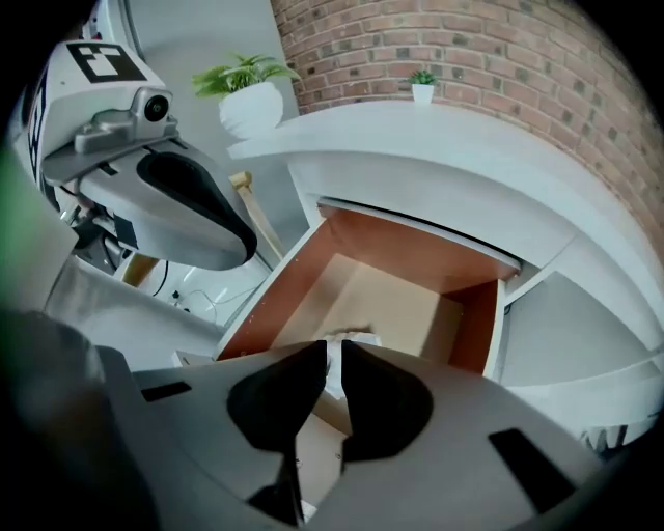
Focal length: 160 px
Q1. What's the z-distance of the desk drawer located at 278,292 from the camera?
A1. 22.7 centimetres

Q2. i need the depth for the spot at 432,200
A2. 12.2 centimetres

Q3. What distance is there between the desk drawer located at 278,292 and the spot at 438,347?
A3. 26.7 centimetres

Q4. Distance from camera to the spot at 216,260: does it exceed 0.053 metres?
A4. yes

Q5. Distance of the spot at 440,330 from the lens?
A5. 21.9 centimetres

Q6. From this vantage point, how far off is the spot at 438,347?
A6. 20.6 centimetres

